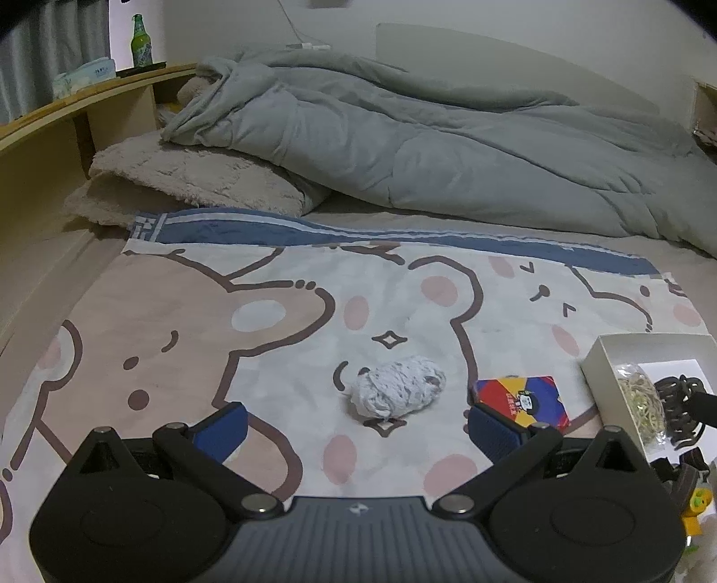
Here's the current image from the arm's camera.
Could you work out the distance between pixel (307, 408) and pixel (402, 263)?
A. 0.398 m
B. 0.711 m
C. 0.223 m
D. 1.268 m
Answer: C
Which lies at a shorter distance from the camera: pixel (517, 302) or pixel (130, 462)?
A. pixel (517, 302)
B. pixel (130, 462)
Answer: B
How much is the distance from pixel (392, 254) to pixel (264, 333)?
A. 0.376 m
B. 0.194 m
Answer: B
Depth reading at pixel (392, 254)?
A. 0.433 m
B. 0.244 m
Answer: A
Is it pixel (307, 408) or pixel (419, 98) that's farther from the camera?
A. pixel (307, 408)
B. pixel (419, 98)
Answer: B
